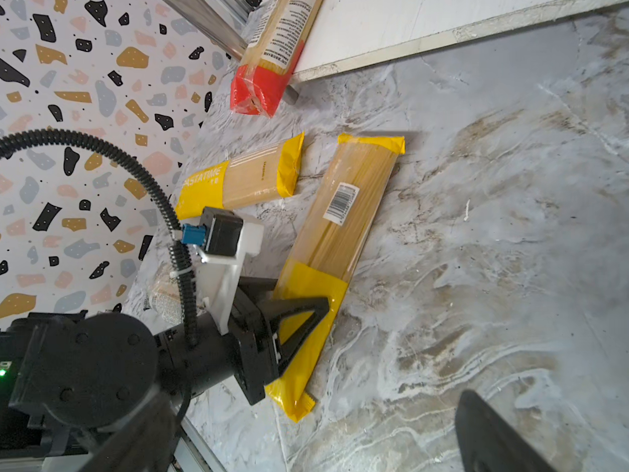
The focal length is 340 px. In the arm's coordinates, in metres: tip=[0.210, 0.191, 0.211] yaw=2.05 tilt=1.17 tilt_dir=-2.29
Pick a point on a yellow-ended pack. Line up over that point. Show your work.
Yellow-ended pack: at (252, 178)
Where the gripper would land: (502, 427)
Gap right in the image ~ -0.242 m
Gap up in the image ~ 0.296 m
Image right, in the arm's axes = (cos(yaw), sin(yaw)) = (cos(2.05), sin(2.05)) = (-0.461, 0.887)
Image up, in the arm's axes = (-sin(yaw), cos(yaw)) = (-0.887, -0.461)
Move = gap right * image right + gap up * image up = -0.242 * (-0.461, 0.887) + 0.296 * (-0.887, -0.461) = (-0.151, -0.351) m
New position = tip + move = (0.210, 0.191) + (-0.151, -0.351) = (0.059, -0.160) m
Length of the move = sqrt((-0.151)**2 + (-0.351)**2) = 0.382 m
Lined up before moving (within 0.02 m)? 0.382 >= 0.02, so no
